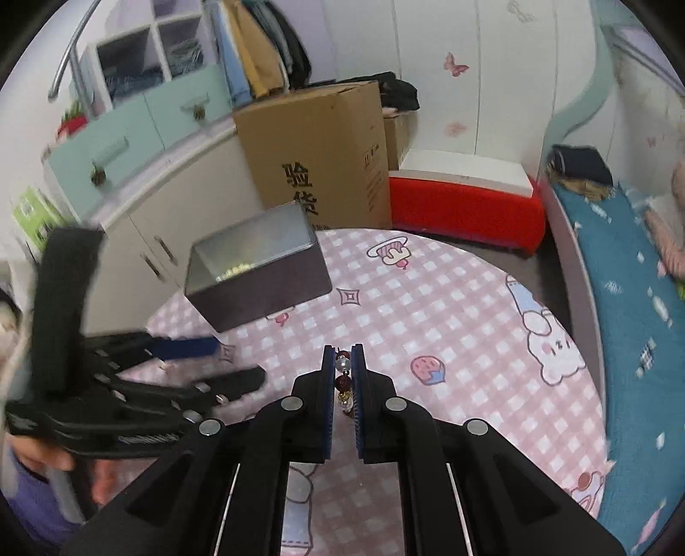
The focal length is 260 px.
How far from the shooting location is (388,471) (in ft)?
0.528

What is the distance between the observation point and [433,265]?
28.6 centimetres

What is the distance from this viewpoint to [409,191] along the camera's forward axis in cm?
111.8

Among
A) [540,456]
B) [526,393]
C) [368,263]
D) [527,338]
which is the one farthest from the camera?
[368,263]

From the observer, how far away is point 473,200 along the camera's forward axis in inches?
40.27

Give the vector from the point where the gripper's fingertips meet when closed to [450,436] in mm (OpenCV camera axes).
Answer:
(32, 9, -62)

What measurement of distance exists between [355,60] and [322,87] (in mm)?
520

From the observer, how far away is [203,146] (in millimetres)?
711

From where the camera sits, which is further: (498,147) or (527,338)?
(498,147)

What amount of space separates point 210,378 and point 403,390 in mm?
148

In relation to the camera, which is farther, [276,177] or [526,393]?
[276,177]

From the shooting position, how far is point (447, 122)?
1.095 metres

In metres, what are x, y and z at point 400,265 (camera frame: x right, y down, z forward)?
(0.064, -0.024, 0.293)

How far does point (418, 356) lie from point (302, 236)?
0.207 metres

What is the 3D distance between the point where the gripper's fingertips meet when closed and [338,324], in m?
0.128

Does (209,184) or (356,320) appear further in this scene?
(209,184)

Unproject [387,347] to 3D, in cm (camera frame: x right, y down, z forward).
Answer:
(3.9, 5.5, 23.2)

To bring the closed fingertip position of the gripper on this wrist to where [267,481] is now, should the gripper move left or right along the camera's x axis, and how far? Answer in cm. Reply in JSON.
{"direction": "left", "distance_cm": 1.8}

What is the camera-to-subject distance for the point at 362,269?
0.986ft

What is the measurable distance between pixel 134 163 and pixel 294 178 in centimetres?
57.2

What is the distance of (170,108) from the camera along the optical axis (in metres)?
0.598

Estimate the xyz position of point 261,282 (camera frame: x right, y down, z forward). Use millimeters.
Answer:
(-78, -4, 244)

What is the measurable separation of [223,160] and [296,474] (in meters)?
0.955

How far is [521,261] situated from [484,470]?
139.7cm

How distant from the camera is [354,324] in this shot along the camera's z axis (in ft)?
0.832

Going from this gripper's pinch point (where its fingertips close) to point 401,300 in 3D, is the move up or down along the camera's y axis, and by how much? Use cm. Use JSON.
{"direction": "up", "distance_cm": 2.3}

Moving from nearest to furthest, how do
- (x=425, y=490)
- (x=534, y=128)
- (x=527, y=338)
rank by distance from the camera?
(x=425, y=490) → (x=527, y=338) → (x=534, y=128)
